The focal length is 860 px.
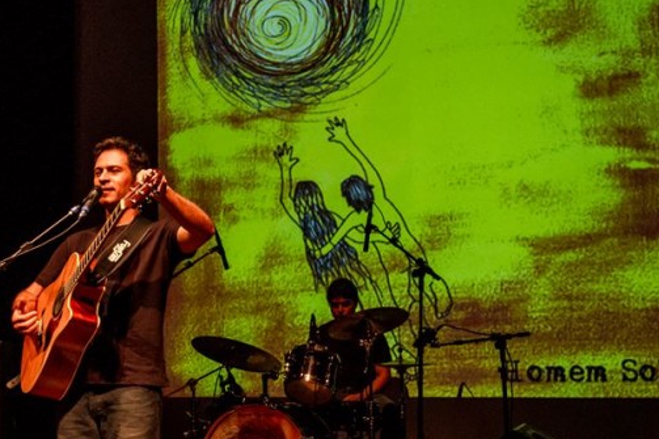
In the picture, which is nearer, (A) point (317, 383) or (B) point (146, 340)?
(B) point (146, 340)

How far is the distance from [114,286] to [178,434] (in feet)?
12.5

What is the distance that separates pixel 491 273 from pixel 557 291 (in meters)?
0.43

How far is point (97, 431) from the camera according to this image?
9.46 feet

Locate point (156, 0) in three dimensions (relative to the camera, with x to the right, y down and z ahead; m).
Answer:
(-1.36, -1.72, 6.74)

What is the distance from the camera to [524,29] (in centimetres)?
600

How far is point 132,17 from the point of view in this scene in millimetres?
6779

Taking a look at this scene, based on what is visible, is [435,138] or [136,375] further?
[435,138]

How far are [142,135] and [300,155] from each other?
4.33 feet

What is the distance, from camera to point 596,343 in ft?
18.6

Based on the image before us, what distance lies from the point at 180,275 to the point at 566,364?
2799 mm

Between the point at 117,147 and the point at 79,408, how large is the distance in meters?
0.91

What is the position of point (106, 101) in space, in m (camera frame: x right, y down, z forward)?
(-1.76, -0.93, 6.76)

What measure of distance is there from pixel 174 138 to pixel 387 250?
185 cm

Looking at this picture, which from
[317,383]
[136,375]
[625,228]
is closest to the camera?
[136,375]

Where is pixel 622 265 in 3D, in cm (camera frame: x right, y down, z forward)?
(188, 30, 568)

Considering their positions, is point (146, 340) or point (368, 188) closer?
point (146, 340)

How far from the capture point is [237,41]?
6543 mm

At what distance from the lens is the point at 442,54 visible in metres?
6.15

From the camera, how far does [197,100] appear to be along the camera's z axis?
6.52 m

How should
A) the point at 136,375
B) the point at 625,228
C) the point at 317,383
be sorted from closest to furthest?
the point at 136,375
the point at 317,383
the point at 625,228

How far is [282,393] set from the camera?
6301 mm

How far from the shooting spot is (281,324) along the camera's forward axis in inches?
241
